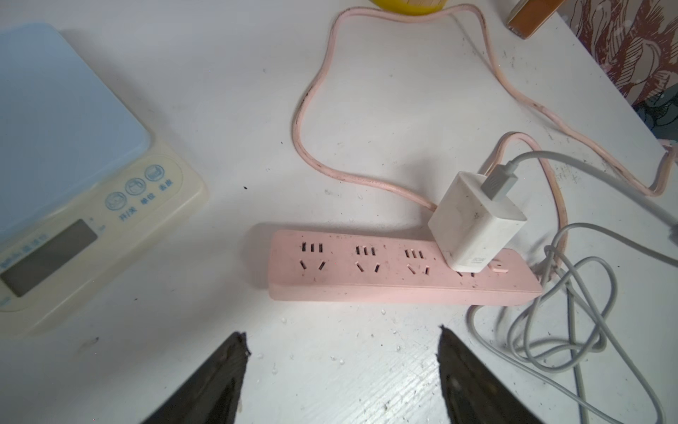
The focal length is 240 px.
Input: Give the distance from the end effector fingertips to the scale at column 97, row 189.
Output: I estimate 0.191 metres.
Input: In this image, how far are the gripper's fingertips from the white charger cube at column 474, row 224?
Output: It measures 0.131 metres.
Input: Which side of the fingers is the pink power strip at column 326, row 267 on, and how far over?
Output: 0.008 metres to the left, roughly.
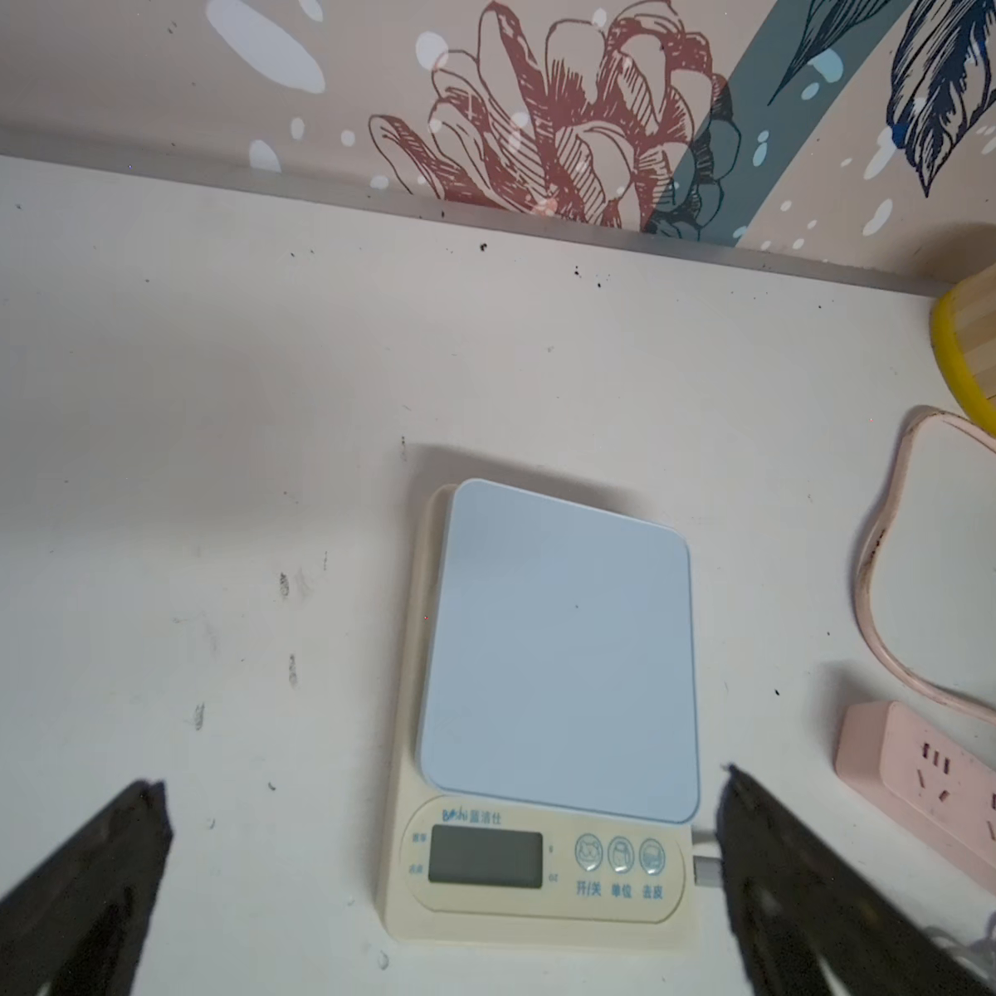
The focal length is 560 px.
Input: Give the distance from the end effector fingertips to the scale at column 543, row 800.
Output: I estimate 0.158 metres.
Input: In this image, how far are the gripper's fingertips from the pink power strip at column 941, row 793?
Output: It measures 0.326 metres.
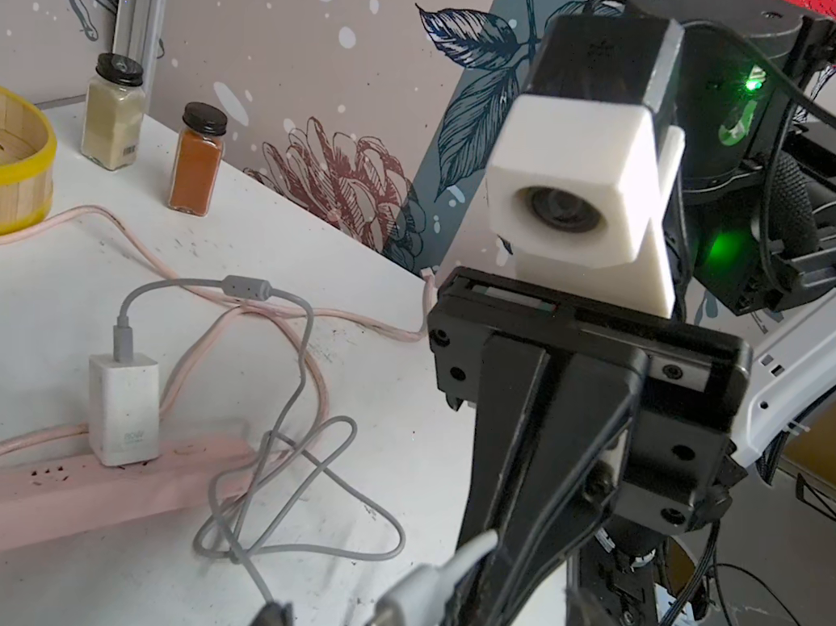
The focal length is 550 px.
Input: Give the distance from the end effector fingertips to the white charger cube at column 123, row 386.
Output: I estimate 0.285 metres.
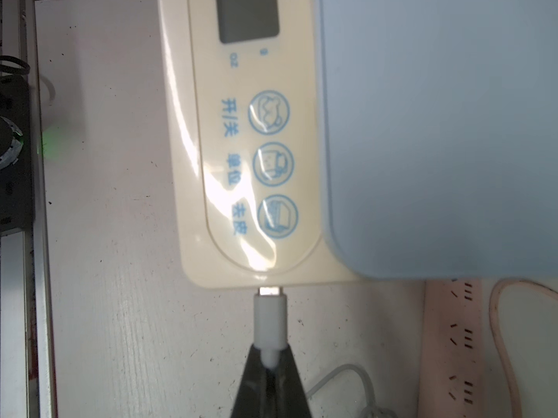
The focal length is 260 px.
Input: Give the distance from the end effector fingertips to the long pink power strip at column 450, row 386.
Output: I estimate 0.233 metres.
